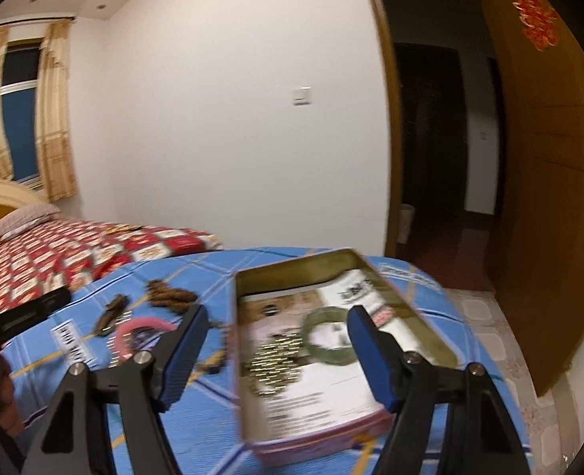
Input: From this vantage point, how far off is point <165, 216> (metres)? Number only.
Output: 1.76
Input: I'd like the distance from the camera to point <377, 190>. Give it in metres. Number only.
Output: 1.21
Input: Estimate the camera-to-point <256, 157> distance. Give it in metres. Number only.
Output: 1.35
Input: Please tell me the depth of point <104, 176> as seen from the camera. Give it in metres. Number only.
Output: 1.81
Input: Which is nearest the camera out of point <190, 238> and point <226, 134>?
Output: point <190, 238>
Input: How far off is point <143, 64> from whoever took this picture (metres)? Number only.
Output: 1.30
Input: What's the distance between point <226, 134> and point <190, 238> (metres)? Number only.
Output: 0.99
